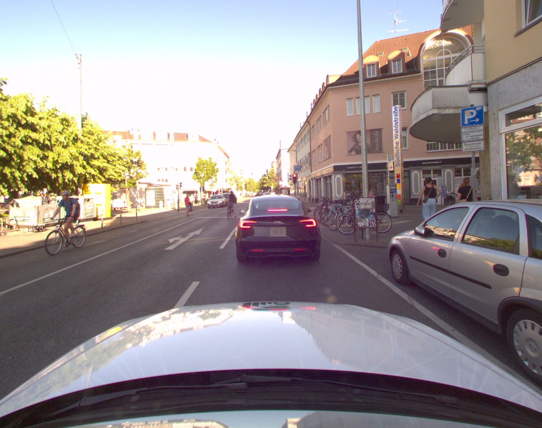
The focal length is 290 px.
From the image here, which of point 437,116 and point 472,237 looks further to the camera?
point 437,116

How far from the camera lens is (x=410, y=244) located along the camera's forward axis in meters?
4.43

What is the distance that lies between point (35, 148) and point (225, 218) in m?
10.5

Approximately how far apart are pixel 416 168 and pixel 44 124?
26.5 m

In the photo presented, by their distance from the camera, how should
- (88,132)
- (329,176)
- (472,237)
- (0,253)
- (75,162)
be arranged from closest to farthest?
1. (472,237)
2. (0,253)
3. (75,162)
4. (88,132)
5. (329,176)

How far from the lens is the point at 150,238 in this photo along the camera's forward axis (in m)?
10.5

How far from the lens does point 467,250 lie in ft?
10.5

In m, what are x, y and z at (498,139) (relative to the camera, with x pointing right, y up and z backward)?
(6.39, 2.08, -8.29)

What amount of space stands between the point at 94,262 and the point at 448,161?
85.3 feet

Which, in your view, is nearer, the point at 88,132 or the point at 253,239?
the point at 253,239

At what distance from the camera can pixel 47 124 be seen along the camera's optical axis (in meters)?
15.4

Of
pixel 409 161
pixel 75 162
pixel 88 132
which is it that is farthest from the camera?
pixel 409 161

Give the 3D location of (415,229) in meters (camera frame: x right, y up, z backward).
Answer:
(2.00, -0.20, -4.16)

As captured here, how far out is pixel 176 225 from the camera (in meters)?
15.1

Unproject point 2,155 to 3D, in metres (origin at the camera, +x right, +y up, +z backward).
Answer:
(-11.92, 2.57, -12.48)

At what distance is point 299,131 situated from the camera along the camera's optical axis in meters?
46.4

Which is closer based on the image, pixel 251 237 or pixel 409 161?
pixel 251 237

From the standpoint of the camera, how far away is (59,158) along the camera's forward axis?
52.2 feet

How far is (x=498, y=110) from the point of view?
26.8ft

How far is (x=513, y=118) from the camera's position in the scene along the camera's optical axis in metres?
8.17

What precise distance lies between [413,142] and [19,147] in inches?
1060

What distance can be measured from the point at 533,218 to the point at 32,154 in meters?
18.6

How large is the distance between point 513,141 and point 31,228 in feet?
62.9
